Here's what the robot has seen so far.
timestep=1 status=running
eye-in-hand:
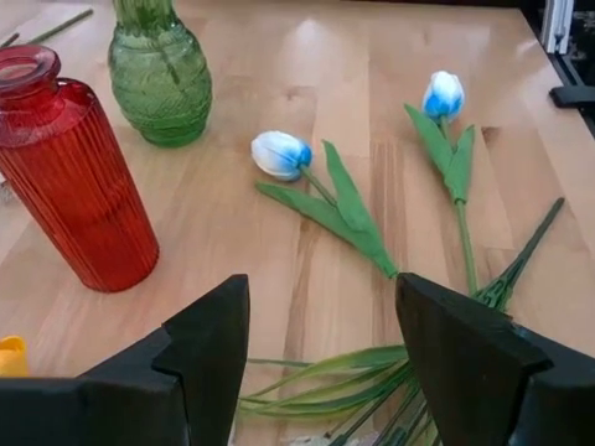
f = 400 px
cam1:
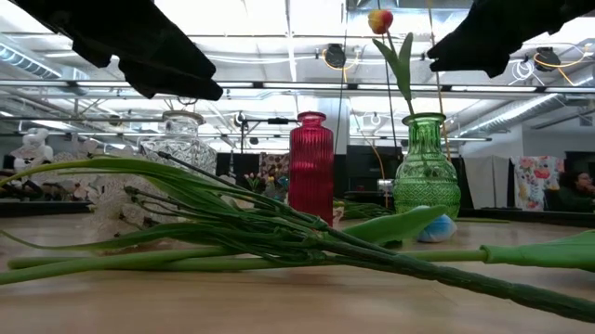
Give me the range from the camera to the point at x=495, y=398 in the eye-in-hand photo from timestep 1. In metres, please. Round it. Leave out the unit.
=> 0.06
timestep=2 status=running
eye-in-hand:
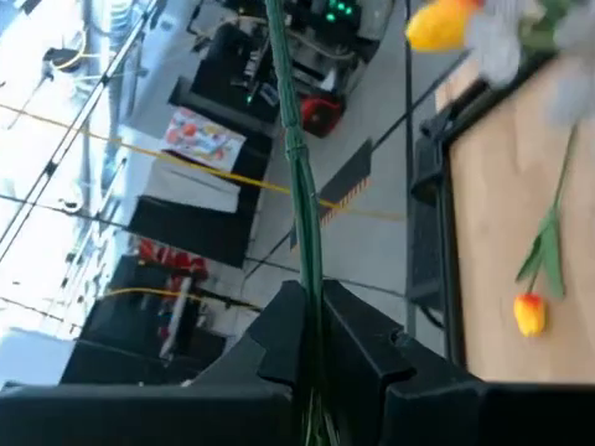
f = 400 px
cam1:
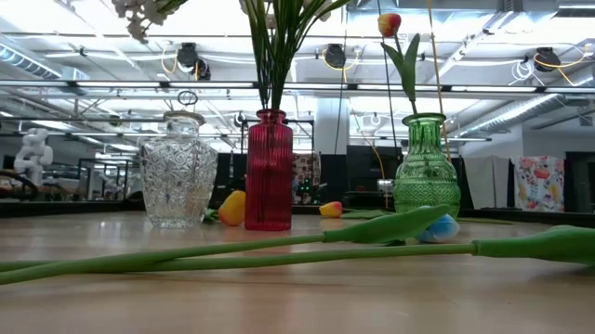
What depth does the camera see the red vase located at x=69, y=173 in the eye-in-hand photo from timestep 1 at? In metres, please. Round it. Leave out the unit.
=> 0.17
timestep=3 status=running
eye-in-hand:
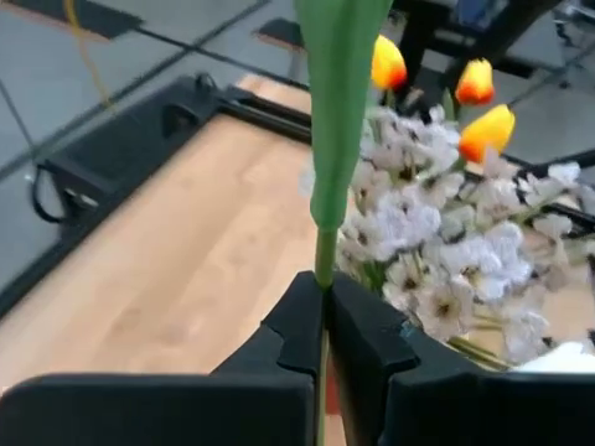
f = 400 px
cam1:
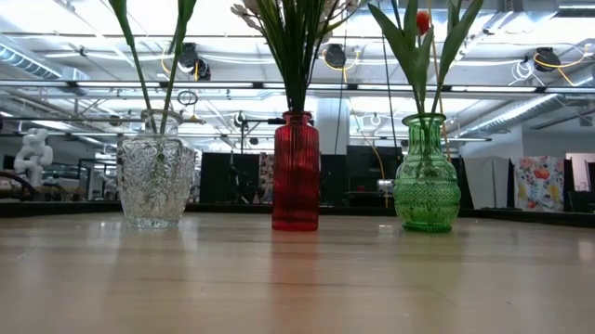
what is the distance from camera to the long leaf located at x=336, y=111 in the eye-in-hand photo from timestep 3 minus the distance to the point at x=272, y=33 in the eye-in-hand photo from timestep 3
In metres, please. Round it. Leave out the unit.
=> -3.35
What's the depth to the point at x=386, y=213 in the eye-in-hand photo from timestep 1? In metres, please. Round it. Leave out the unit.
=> 0.28
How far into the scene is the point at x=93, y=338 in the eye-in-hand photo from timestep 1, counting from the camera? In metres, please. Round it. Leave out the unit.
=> 0.22
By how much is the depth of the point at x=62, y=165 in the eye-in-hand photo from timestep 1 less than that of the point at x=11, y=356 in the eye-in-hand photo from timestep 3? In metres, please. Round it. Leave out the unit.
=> 0.27
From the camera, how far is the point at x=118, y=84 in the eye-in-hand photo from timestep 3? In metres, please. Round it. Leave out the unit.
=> 2.63
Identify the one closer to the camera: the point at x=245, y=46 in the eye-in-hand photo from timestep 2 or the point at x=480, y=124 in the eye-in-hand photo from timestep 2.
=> point at x=480, y=124 in the eye-in-hand photo from timestep 2
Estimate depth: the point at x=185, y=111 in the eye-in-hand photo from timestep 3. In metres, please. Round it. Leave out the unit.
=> 0.78
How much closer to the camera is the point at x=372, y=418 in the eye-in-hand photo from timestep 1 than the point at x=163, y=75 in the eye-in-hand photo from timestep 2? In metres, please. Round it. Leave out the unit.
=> 4.66
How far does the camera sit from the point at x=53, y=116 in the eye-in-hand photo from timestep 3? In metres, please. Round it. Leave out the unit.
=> 2.28
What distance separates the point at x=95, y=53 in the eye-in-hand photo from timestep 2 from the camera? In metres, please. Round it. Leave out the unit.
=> 4.22
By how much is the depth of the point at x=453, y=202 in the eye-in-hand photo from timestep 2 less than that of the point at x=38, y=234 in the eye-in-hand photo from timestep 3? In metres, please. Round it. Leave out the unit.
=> 1.00
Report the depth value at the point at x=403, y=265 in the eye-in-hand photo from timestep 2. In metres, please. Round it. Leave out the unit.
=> 2.46
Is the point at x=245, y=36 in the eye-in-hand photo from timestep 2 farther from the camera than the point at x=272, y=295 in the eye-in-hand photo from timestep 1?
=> yes
